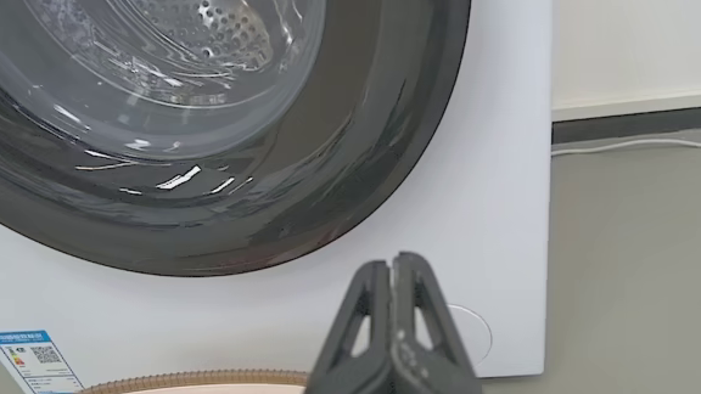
Operator: Point [641, 184] and point [259, 314]: which one is nearer to the camera?
Robot: Point [259, 314] is nearer the lens.
Operator: From the camera, how far is point [102, 286]? A rough figure will do.
Robot: Maybe 61 cm.
Operator: I need the actual distance from point [259, 314] to point [531, 73], not the on-screen one. A rough figure will do.
Robot: Around 36 cm.
